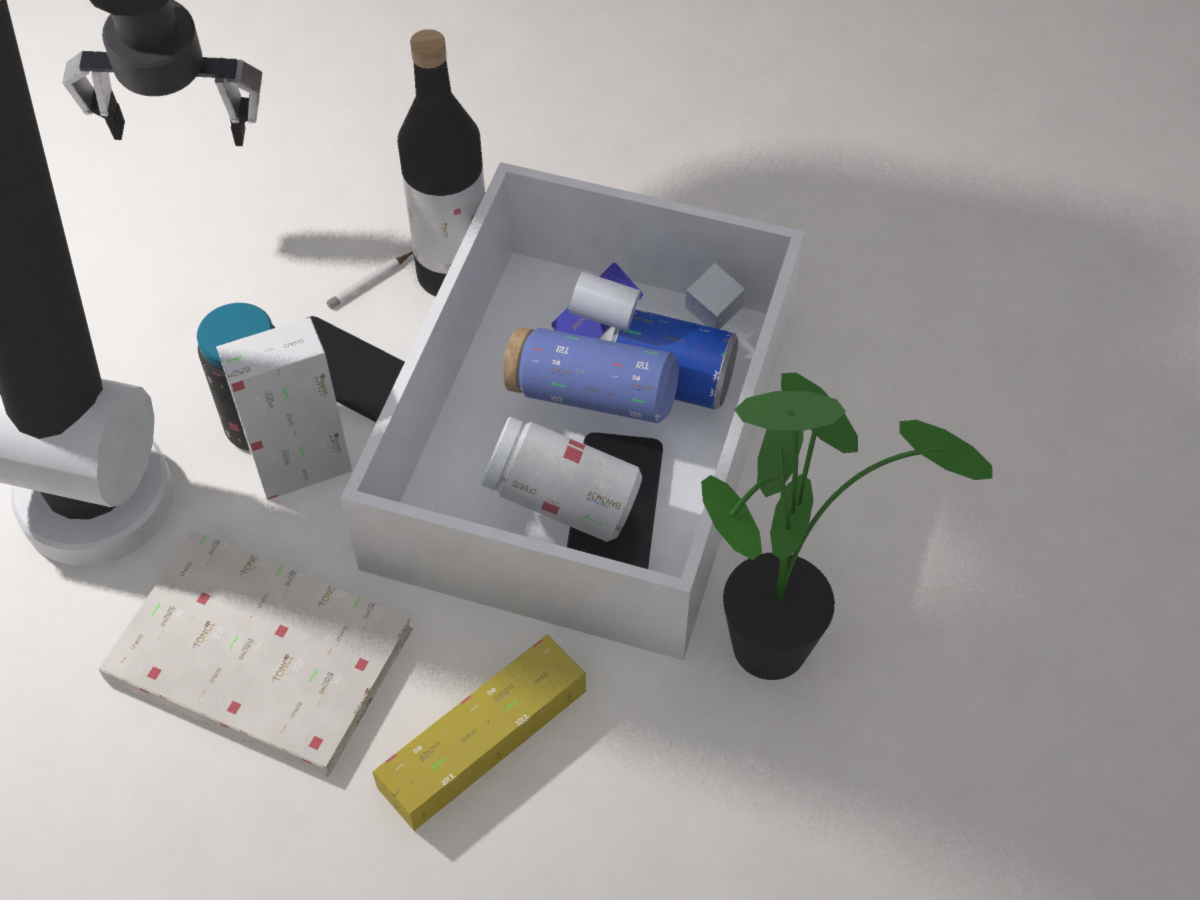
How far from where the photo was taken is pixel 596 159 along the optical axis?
67.17 inches

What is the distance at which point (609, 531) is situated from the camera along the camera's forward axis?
1381 mm

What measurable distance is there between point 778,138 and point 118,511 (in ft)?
2.60

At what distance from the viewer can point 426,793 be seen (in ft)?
4.17

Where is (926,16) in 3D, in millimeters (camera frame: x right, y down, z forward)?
(373, -496, 1832)

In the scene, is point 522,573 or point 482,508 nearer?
point 522,573

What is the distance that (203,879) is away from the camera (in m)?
1.27

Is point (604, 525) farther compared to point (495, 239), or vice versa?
point (495, 239)

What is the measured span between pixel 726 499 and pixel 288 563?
53.3 cm

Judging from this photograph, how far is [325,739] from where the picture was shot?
1314 millimetres

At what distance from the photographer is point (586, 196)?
152.6 cm

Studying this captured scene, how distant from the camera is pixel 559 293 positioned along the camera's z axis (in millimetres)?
1599

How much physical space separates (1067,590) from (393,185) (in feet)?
2.61

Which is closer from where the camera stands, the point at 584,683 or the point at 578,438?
the point at 584,683

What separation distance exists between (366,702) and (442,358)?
1.076 ft

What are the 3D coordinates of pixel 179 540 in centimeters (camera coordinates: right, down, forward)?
(-37.9, 8.1, 144.2)

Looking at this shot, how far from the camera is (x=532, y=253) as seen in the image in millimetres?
1620
